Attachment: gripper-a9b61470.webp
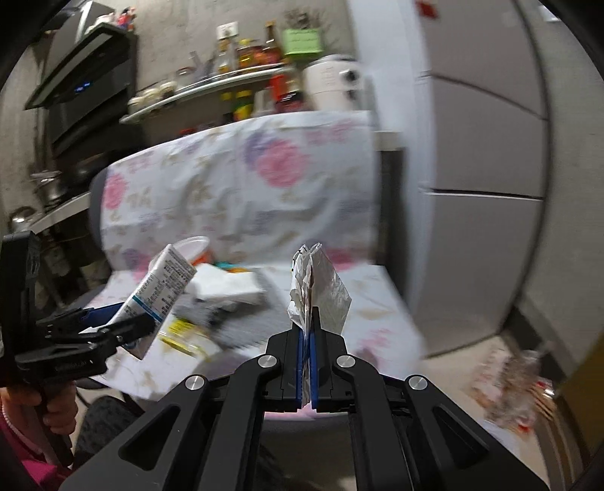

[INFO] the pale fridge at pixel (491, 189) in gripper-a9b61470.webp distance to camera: 435 millimeters
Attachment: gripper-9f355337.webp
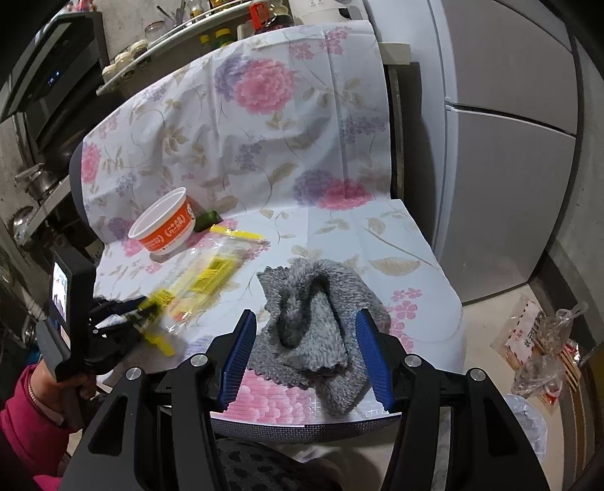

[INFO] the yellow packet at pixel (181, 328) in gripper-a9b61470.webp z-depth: 329 millimeters
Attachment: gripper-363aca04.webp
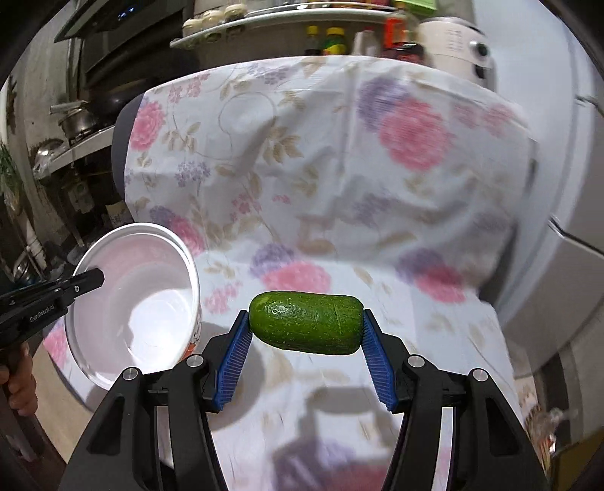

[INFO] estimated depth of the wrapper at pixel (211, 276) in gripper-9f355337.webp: 308 millimeters
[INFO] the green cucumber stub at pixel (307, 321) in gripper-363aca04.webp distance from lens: 108 millimeters
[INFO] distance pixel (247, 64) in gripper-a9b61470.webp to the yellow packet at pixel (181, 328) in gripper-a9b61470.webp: 920 millimeters
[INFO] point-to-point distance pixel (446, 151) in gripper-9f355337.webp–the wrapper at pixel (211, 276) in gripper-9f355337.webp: 484 millimeters
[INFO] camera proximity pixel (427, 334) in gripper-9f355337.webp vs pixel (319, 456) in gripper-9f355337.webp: pixel (427, 334) in gripper-9f355337.webp
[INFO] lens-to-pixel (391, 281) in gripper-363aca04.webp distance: 370 millimeters
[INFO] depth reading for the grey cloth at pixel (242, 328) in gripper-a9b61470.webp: 344 millimeters
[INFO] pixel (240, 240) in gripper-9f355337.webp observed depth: 372 millimeters
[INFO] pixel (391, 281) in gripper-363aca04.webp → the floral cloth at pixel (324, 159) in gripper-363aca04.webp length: 223 millimeters
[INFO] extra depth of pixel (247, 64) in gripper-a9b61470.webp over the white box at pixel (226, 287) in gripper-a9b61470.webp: 295 millimeters
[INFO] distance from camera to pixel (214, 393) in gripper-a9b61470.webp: 66 millimeters
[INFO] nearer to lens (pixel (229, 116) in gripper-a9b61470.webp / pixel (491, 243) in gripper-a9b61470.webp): pixel (491, 243) in gripper-a9b61470.webp
